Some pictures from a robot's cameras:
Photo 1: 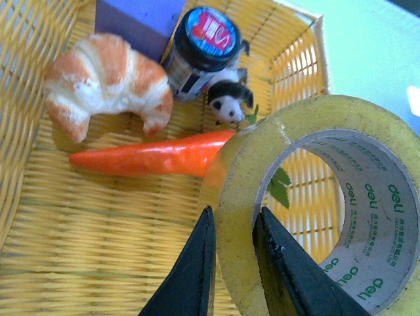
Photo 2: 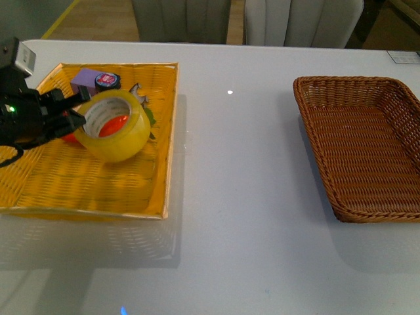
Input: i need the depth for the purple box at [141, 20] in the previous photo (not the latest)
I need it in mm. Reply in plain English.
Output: The camera sees the purple box at [141, 20] in the previous photo (not the latest) at a depth of 195 mm.
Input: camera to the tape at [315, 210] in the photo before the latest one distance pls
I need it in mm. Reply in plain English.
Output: The tape at [315, 210] in the photo before the latest one has a depth from the camera of 236 mm.
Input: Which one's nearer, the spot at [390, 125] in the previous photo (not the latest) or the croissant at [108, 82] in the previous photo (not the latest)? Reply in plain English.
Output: Comparing the spot at [390, 125] in the previous photo (not the latest) with the croissant at [108, 82] in the previous photo (not the latest), the nearer to the camera is the spot at [390, 125] in the previous photo (not the latest).
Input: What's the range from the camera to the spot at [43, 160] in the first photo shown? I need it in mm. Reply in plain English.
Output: Seen from the camera, the spot at [43, 160] in the first photo shown lies at a depth of 201 mm.
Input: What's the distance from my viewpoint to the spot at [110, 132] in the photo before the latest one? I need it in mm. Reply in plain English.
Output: The z-distance from the camera to the spot at [110, 132] in the photo before the latest one is 223 mm.
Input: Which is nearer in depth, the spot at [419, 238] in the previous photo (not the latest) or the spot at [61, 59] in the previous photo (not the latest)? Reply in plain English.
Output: Between the spot at [419, 238] in the previous photo (not the latest) and the spot at [61, 59] in the previous photo (not the latest), the lens is nearest to the spot at [419, 238] in the previous photo (not the latest).
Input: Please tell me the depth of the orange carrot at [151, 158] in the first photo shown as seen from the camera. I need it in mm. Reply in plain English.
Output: Relative to the camera, the orange carrot at [151, 158] in the first photo shown sits at a depth of 200 mm.
